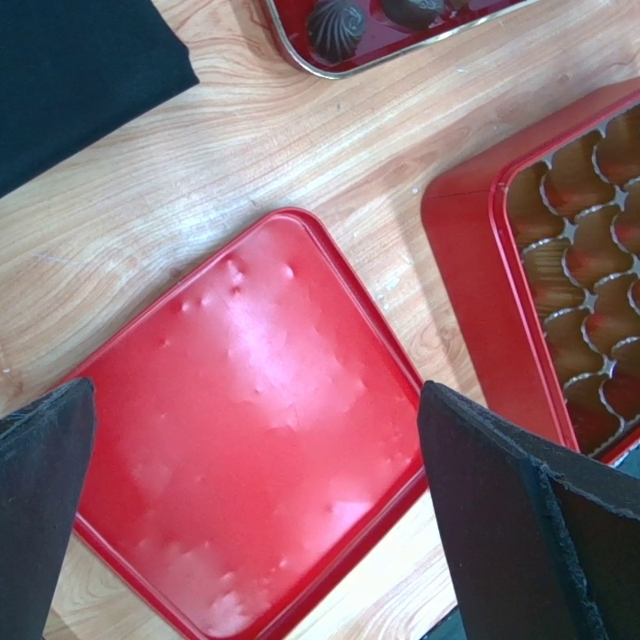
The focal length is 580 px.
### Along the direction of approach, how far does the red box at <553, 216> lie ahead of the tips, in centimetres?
17.3 cm more.

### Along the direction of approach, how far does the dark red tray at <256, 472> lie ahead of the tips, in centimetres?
5.6 cm more.

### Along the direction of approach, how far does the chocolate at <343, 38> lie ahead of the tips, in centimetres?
20.8 cm more.

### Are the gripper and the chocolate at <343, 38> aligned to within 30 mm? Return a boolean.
False

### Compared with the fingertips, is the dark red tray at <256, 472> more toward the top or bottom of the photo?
The dark red tray at <256, 472> is nearer the bottom of the photo than the fingertips.

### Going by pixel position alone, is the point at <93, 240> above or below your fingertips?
In the image, the point at <93, 240> is above the fingertips.

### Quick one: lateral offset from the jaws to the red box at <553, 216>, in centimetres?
It's 16.4 cm to the right.

